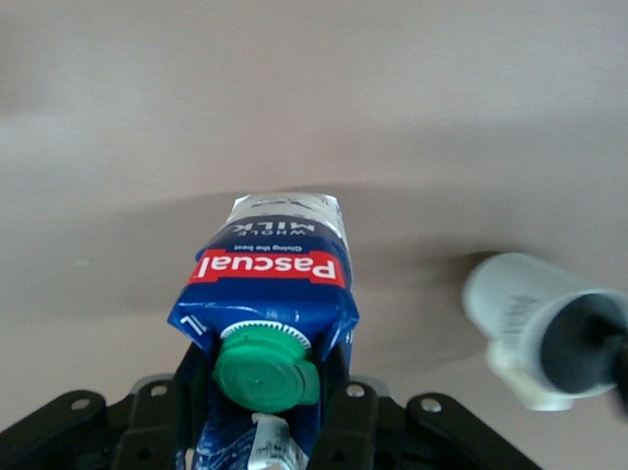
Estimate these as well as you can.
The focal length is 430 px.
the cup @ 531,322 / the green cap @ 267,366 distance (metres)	0.233
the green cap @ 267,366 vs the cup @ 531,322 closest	green cap
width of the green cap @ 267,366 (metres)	0.033
